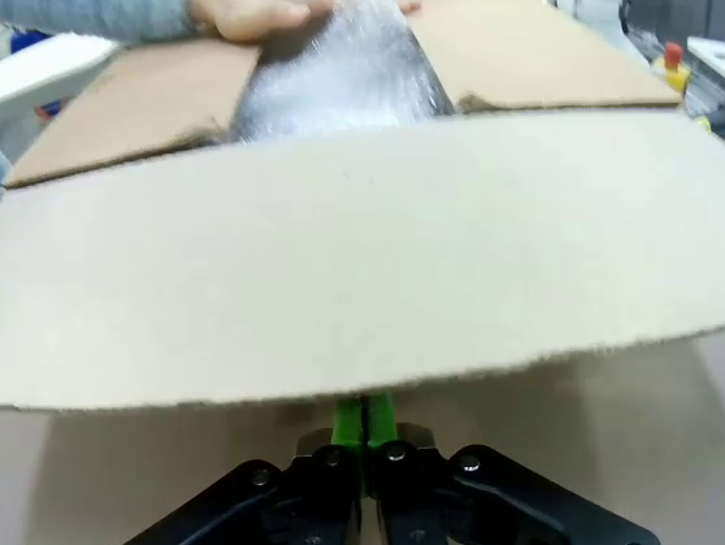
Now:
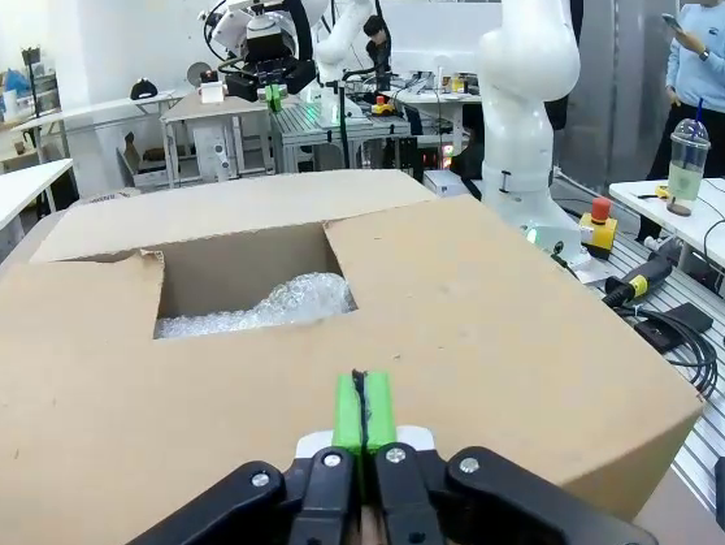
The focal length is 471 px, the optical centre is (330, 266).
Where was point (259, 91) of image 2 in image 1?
out of view
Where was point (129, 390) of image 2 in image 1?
[230, 78]
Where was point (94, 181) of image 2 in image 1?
hidden
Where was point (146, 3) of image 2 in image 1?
out of view
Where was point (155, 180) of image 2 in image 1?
hidden
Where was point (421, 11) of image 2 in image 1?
out of view
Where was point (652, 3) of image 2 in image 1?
out of view
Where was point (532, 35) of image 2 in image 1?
out of view
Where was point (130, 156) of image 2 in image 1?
hidden
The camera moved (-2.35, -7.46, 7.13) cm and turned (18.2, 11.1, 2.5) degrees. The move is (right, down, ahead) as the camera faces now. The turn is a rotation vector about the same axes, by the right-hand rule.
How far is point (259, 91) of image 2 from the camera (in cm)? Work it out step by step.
In image 1: out of view, so can't triangulate
Estimated depth ≈ 56.9 cm
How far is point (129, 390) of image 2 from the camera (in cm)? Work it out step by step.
In image 1: (230, 78)
Lens distortion: too large to triangulate
Estimated depth ≈ 18.2 cm
